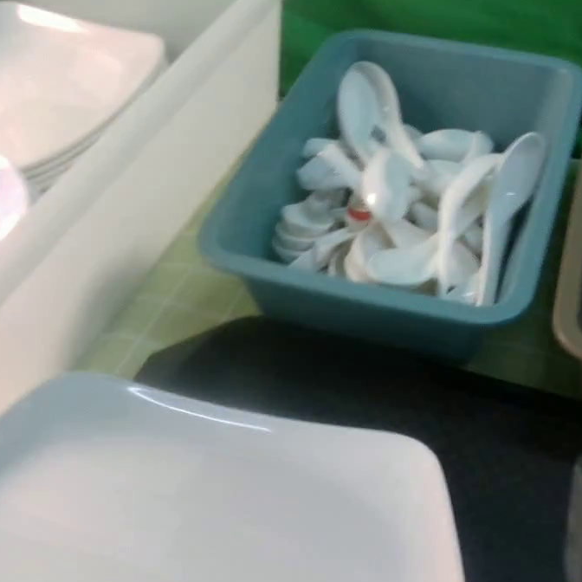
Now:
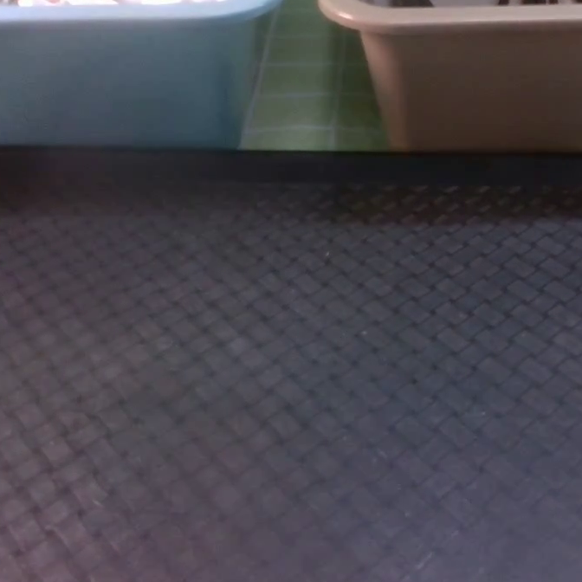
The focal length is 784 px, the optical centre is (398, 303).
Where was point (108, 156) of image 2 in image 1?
[385, 357]
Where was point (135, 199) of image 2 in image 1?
[397, 393]
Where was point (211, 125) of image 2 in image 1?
[457, 351]
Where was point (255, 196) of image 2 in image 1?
[477, 410]
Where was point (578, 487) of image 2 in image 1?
out of view
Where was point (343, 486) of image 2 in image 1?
out of view
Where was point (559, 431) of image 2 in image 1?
out of view
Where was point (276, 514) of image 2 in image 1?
out of view
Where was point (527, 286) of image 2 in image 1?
out of view
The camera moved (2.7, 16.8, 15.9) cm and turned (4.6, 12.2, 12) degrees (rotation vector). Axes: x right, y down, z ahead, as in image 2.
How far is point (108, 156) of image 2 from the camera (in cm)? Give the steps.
Same point in image 1: (385, 357)
Lens distortion: small
Without the rotation = (385, 357) rotated by (-4.6, -12.2, -12) degrees = (234, 442)
Shift in y = 442 - 156 = 286 px
Pixels from centre = 442 - 303 = 139 px
Depth = (focal length · move down - pixels from centre · move ahead) / shift = (784 · 16.8 - 139 · 15.9) / 286 = (13171.2 - 2210.1) / 286 = 10961.1 / 286 = 38.3 cm
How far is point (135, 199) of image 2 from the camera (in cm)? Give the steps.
Same point in image 1: (397, 393)
Lens distortion: small
Without the rotation = (397, 393) rotated by (-4.6, -12.2, -12) degrees = (254, 476)
Shift in y = 476 - 199 = 277 px
Pixels from centre = 476 - 303 = 173 px
Depth = (focal length · move down - pixels from centre · move ahead) / shift = (784 · 16.8 - 173 · 15.9) / 277 = (13171.2 - 2750.7) / 277 = 10420.5 / 277 = 37.6 cm
